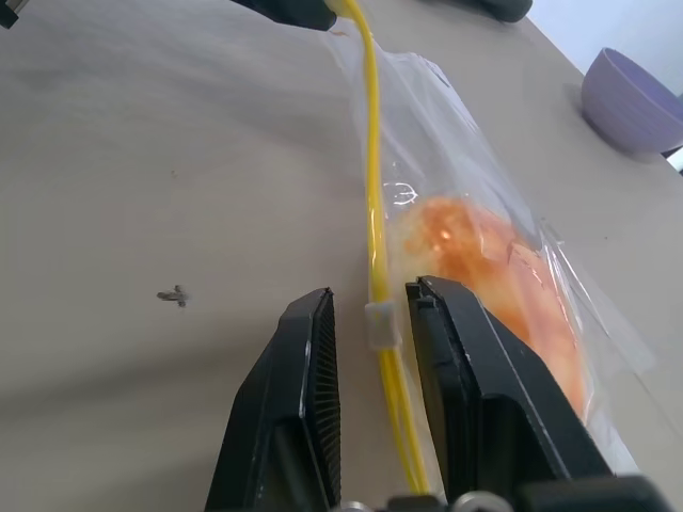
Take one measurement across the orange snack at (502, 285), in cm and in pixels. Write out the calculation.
Real size ≈ 6.7 cm
Endpoints: (408, 211), (577, 345)
Apparent size = √((577 − 408)² + (345 − 211)²) = 216 px
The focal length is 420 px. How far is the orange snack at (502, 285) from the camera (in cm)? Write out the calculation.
Depth = focal length × real size / apparent size = 420 × 6.7 / 216 = 13.0 cm
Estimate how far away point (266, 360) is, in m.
0.07
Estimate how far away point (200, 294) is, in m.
0.13
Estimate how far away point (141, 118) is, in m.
0.16
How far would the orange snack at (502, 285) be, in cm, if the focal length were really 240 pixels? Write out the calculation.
Depth = focal length × real size / apparent size = 240 × 6.7 / 216 = 7.4 cm
